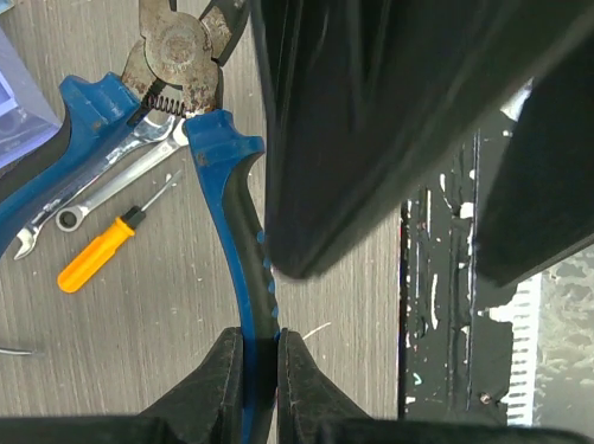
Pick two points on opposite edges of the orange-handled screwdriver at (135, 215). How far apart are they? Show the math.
True size ≈ 13.0 cm
Edges: (62, 288), (181, 171)
Apparent size = √((181 − 62)² + (288 − 171)²) = 167 px
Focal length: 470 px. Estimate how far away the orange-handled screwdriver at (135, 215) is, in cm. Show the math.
Depth = focal length × true size / apparent size = 470 × 13.0 / 167 = 36.6 cm
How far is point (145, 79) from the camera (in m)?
0.114
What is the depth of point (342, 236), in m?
0.078
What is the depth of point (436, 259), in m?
0.405
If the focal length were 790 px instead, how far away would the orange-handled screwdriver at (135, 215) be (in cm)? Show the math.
Depth = focal length × true size / apparent size = 790 × 13.0 / 167 = 61.5 cm
